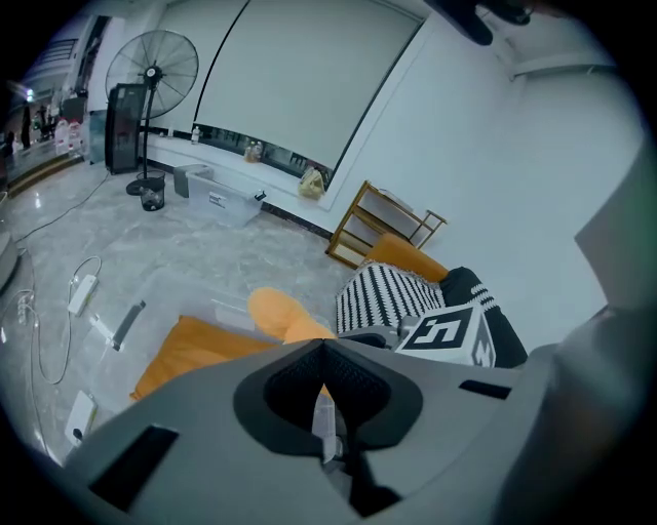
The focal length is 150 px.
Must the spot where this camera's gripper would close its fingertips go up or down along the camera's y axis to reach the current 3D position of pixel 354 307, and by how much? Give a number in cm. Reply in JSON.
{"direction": "down", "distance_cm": 17.5}

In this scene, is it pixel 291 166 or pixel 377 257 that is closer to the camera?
pixel 377 257

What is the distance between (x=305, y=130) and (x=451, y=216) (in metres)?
1.556

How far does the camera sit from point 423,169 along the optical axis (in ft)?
3.638

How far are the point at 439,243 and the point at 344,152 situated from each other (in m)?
1.199

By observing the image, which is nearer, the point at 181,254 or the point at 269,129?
the point at 181,254

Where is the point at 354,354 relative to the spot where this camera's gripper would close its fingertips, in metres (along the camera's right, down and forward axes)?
(0.009, 0.001, -0.025)

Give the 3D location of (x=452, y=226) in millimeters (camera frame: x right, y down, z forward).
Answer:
(1115, -331, 1137)

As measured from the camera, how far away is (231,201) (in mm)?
1031

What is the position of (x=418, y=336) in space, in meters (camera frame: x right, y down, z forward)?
(0.078, 0.062, 0.113)

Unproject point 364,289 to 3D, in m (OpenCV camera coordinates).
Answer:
(0.197, 0.134, 0.772)

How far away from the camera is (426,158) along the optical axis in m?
1.050

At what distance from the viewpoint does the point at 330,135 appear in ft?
3.862

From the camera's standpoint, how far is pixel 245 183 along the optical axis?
1308mm

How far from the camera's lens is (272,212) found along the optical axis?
1.497 m

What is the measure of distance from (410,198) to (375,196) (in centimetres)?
33.1

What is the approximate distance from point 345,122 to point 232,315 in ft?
5.363

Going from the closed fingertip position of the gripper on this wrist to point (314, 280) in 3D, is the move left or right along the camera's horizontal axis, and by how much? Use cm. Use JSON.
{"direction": "left", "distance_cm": 9.0}

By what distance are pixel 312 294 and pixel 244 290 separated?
413 millimetres

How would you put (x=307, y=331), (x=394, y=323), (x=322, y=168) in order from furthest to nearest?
(x=322, y=168)
(x=394, y=323)
(x=307, y=331)

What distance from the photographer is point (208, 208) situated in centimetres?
105.1

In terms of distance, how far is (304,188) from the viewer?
1238mm

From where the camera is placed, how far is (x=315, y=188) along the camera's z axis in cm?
125.7

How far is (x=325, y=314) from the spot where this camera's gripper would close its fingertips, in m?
0.848

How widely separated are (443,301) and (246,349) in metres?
1.127

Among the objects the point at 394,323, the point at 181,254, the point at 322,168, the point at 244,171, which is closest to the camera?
the point at 394,323

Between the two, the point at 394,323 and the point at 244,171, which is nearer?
the point at 394,323
